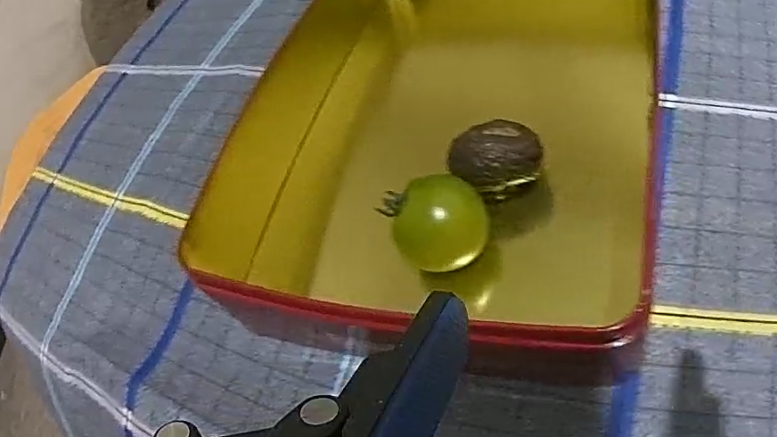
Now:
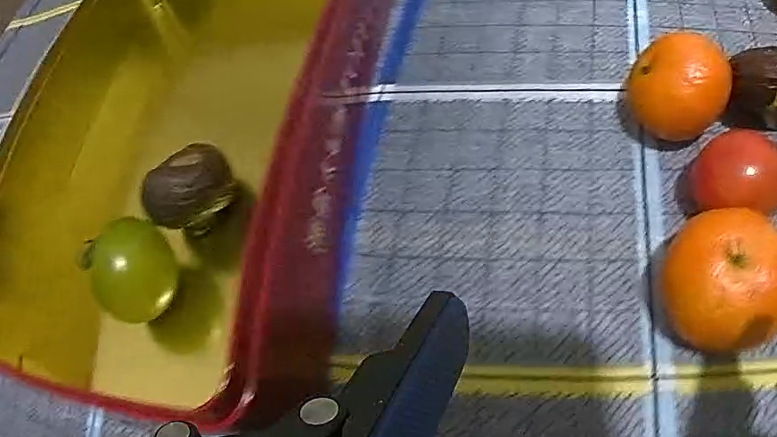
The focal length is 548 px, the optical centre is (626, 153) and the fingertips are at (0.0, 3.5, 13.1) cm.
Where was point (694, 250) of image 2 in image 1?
out of view
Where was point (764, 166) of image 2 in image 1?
out of view
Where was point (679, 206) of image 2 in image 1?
out of view
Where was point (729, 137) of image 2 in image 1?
out of view
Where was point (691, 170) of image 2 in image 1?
out of view
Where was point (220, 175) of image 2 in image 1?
[539, 148]
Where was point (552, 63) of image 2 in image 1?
out of view
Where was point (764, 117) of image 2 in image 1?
out of view
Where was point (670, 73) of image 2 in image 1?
out of view
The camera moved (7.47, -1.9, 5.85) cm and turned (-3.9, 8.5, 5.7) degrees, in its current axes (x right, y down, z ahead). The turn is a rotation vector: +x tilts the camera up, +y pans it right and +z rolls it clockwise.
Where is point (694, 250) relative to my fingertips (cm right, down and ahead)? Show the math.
Match in image 1: out of view, so can't triangulate
Depth ≈ 14.2 cm
Right of the camera = (x − centre x) × depth ÷ focal length = (694 − 626) × 14.2 ÷ 548 = 1.8 cm
Down from the camera = (y − centre y) × depth ÷ focal length = (250 − 153) × 14.2 ÷ 548 = 2.5 cm
From the fingertips = (right, down, depth) − fingertips = (1.8, 2.5, 14.2) − (0.0, 3.5, 13.1) = (1.8, -1.0, 1.1) cm
If I closed now, would that point be between the fingertips? maybe
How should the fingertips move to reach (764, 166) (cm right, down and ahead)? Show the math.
Match in image 1: out of view, so can't triangulate
Depth ≈ 16.4 cm
Right of the camera = (x − centre x) × depth ÷ focal length = (764 − 626) × 16.4 ÷ 548 = 4.1 cm
Down from the camera = (y − centre y) × depth ÷ focal length = (166 − 153) × 16.4 ÷ 548 = 0.4 cm
From the fingertips = (right, down, depth) − fingertips = (4.1, 0.4, 16.4) − (0.0, 3.5, 13.1) = (4.1, -3.1, 3.3) cm
If I closed now, would that point be between the fingertips? no
